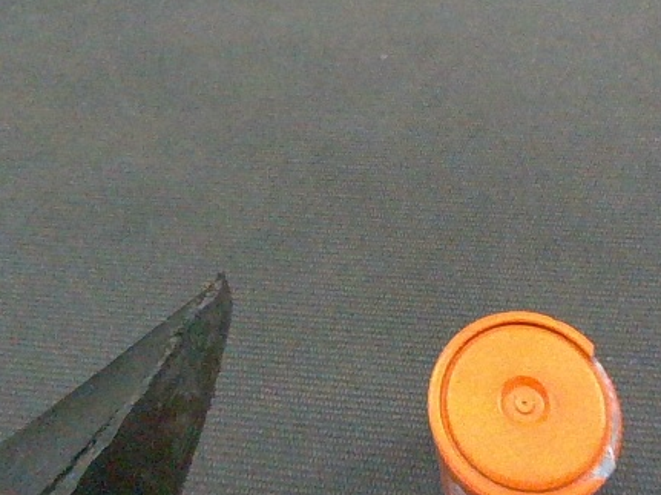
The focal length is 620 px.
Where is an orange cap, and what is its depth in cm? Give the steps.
Position in the image: (525, 420)
Edges: (430, 413), (620, 413)
Size in pixels = 620 − 430 = 190 px
True size ≈ 4.4 cm
Depth = focal length × true size / size in pixels = 620 × 4.4 / 190 = 14.4 cm
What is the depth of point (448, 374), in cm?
15.1
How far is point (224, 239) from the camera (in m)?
0.28
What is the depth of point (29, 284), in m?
0.27
